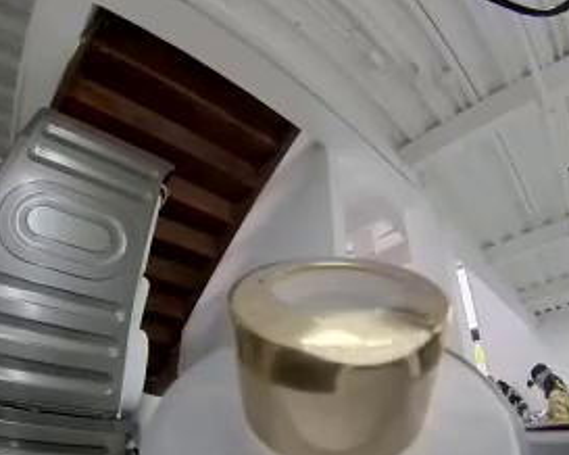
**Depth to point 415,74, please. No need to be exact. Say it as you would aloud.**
one hundred seventy-four centimetres

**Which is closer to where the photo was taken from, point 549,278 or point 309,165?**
point 309,165

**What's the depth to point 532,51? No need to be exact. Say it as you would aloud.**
one hundred thirty-two centimetres

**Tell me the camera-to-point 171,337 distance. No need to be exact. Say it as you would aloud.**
two hundred thirty-seven centimetres

